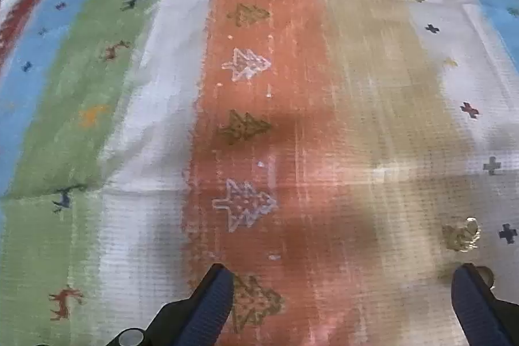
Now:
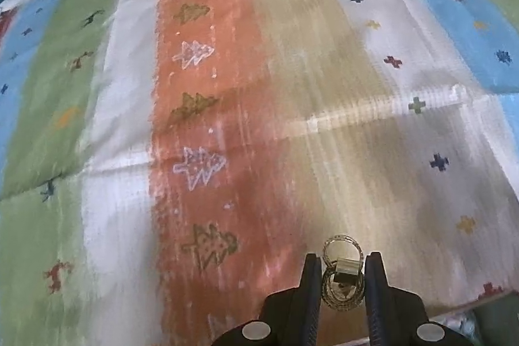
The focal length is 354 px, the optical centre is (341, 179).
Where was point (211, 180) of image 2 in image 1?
[256, 223]
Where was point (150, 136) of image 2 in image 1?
[188, 158]
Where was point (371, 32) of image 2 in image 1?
[447, 70]
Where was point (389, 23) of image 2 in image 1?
[466, 62]
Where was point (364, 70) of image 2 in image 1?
[439, 116]
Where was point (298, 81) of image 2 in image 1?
[365, 118]
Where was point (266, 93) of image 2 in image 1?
[329, 126]
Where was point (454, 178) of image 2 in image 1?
out of view
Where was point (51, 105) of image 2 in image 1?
[76, 97]
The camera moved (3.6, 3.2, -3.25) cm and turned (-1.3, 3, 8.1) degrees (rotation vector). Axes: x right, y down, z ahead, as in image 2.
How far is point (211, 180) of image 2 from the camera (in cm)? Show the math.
Same point in image 1: (256, 223)
Lens distortion: too large to triangulate
Estimated depth ≈ 25.7 cm
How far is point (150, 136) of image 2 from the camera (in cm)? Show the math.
Same point in image 1: (188, 158)
Lens distortion: too large to triangulate
Estimated depth ≈ 26.6 cm
